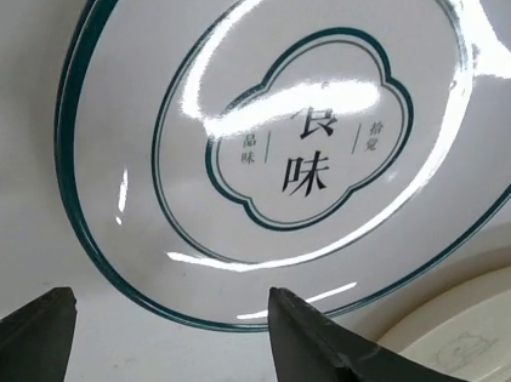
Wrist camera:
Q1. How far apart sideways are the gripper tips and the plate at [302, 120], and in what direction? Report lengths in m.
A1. Right 0.05 metres

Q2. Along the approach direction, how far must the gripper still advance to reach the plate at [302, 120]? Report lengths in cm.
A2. Around 6 centimetres

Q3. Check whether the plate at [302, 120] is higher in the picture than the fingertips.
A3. Yes

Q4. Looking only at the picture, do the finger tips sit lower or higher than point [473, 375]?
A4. Higher

